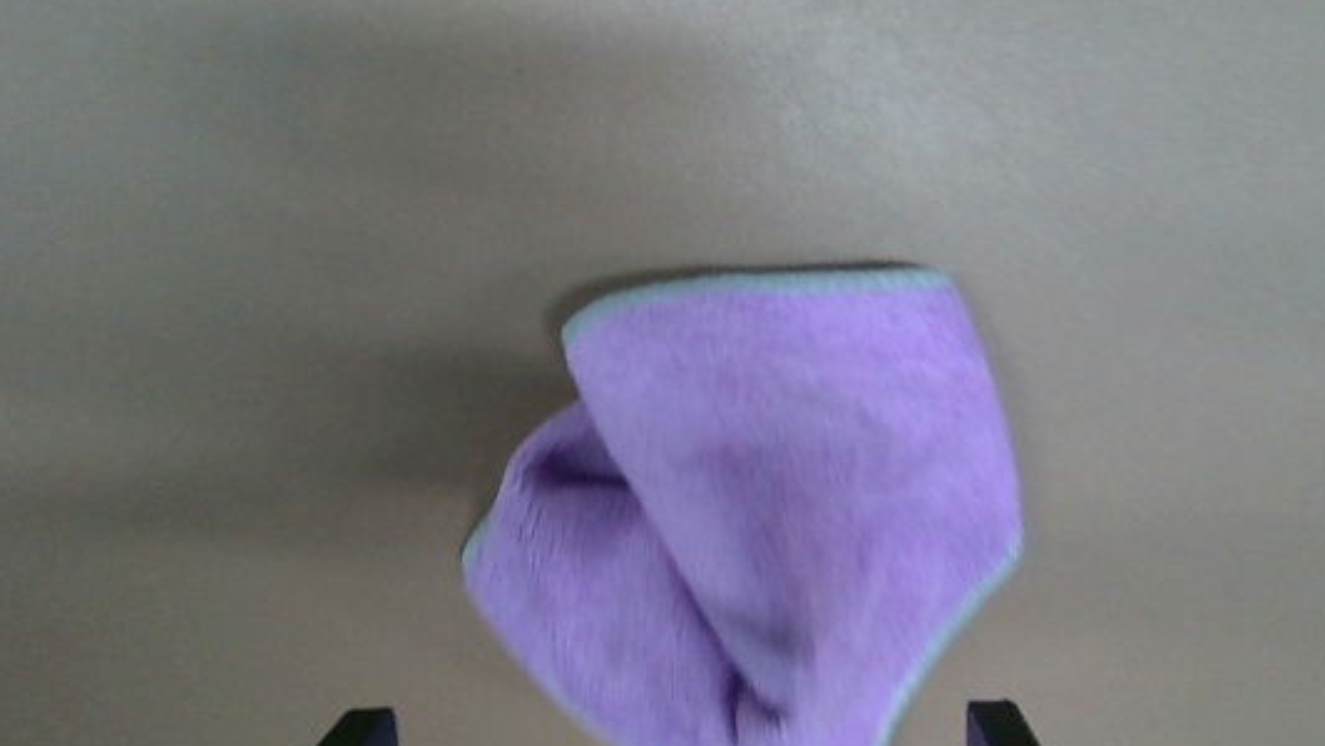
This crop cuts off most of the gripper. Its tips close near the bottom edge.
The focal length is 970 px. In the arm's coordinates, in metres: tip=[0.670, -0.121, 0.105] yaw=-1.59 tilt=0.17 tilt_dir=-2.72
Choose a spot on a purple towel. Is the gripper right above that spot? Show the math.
Purple towel: pixel (732, 555)
Spot straight below the gripper: (682, 556)
Gap right in the picture ≈ 0.011 m
Gap up in the picture ≈ 0.000 m
Picture right, in the arm's axes = (cos(yaw), sin(yaw)) = (cos(-1.59), sin(-1.59)) = (-0.019, -1.000)
Picture up, in the arm's axes = (-sin(yaw), cos(yaw)) = (1.000, -0.019)
Move = gap right × picture right + gap up × picture up = 0.011 × (-0.019, -1.000) + 0.000 × (1.000, -0.019) = (0.000, -0.011) m
New position = tip + move = (0.670, -0.121) + (0.000, -0.011) = (0.670, -0.132) m
Length of the move = √(0.000² + (-0.011)²) = 0.011 m
Lined up (within 0.02 m)? 0.011 < 0.02, so yes
